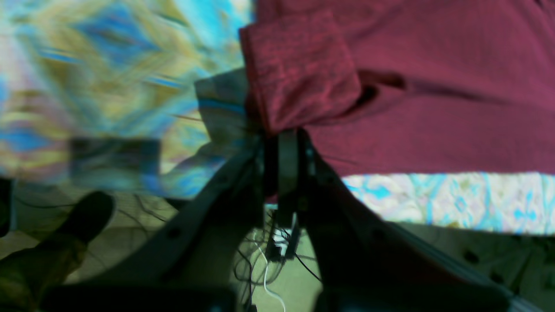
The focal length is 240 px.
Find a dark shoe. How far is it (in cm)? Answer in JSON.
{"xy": [86, 216], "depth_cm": 75.0}
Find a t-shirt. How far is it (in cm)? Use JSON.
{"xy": [303, 73], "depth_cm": 13.5}
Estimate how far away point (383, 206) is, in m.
0.213
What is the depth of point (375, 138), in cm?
17.7
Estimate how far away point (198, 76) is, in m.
0.149
